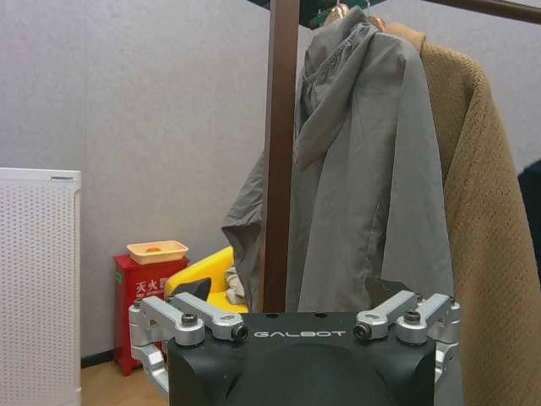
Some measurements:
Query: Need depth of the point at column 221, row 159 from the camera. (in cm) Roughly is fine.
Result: 214
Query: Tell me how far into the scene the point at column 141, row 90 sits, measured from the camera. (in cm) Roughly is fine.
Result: 182
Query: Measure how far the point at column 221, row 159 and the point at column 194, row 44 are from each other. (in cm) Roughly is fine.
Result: 69
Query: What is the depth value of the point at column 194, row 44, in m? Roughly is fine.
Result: 1.96
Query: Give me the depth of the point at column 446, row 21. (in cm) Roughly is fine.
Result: 176
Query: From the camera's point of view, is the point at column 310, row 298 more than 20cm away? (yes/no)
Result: yes
